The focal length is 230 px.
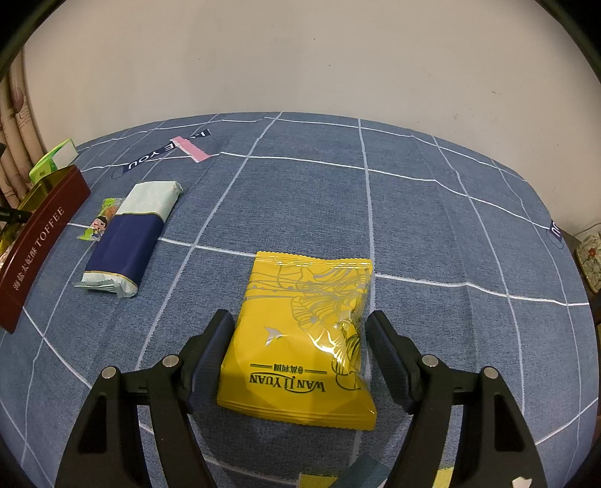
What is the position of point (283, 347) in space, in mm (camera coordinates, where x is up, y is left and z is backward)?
(-39, 7, -94)

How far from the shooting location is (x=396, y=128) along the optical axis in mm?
297

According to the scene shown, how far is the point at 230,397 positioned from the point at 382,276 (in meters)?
0.111

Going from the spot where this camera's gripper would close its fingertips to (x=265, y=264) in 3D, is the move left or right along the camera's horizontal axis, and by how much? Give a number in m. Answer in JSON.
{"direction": "left", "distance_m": 0.020}

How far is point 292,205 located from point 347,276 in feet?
0.271

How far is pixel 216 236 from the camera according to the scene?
0.160 metres

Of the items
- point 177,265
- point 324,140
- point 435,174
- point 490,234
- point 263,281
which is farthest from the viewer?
point 324,140

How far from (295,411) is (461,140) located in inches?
16.87

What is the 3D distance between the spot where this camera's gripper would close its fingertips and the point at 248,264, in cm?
4.8

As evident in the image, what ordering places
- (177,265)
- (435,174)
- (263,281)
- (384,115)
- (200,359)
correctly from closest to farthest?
(200,359), (263,281), (177,265), (435,174), (384,115)

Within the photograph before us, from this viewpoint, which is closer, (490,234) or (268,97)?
(490,234)

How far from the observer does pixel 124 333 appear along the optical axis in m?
0.111

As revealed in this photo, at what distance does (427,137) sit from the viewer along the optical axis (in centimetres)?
29.1

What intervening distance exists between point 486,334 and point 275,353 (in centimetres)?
13.6

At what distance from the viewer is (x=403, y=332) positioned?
116 millimetres

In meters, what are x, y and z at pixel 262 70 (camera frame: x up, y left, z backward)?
(0.296, 0.059, -0.280)

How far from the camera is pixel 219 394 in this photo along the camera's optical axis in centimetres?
8.3

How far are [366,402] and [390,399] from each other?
0.076 ft

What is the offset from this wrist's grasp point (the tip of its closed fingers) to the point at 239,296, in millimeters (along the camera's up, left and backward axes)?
(13, 36, -2)

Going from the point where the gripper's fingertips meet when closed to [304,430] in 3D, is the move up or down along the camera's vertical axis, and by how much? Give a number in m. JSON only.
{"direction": "down", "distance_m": 0.045}

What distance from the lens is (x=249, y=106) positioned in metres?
0.331

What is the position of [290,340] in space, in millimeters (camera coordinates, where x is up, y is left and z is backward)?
(-37, 4, -96)

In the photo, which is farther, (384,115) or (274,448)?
(384,115)

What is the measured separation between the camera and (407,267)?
5.67 inches

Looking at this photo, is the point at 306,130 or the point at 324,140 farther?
the point at 306,130

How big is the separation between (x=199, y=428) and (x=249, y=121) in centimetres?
36.9

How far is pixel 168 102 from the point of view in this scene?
332 mm
